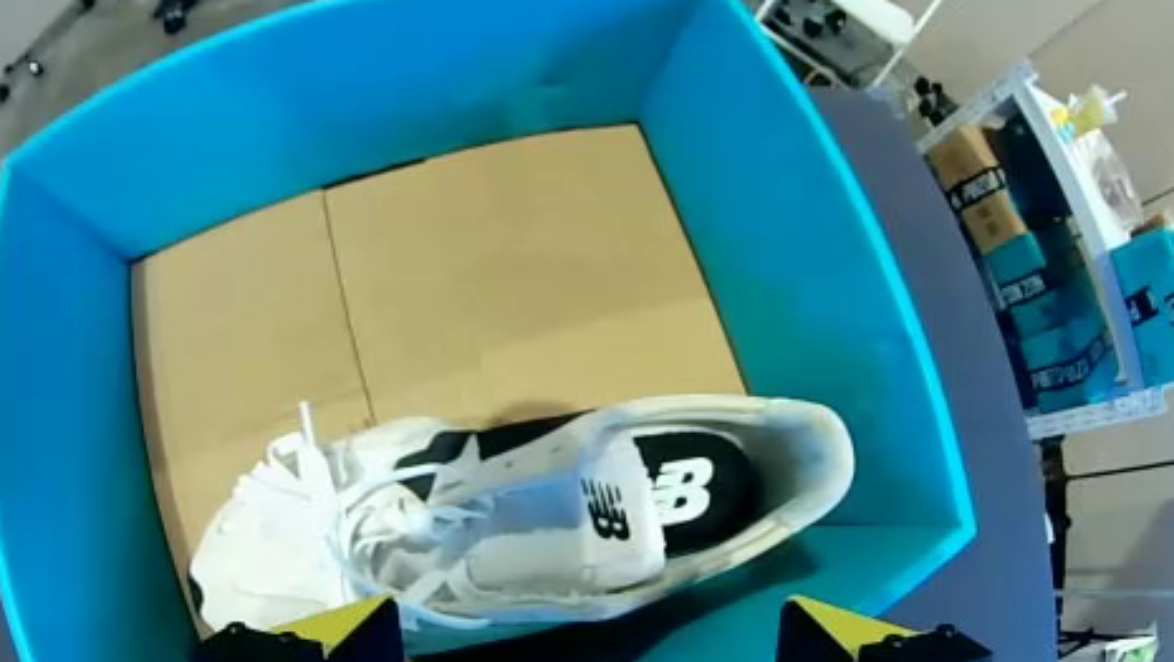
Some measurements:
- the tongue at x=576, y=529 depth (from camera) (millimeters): 179
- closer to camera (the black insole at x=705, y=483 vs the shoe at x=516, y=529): shoe
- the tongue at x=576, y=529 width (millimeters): 42
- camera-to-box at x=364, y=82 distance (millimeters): 206
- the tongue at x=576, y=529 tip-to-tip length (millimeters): 66
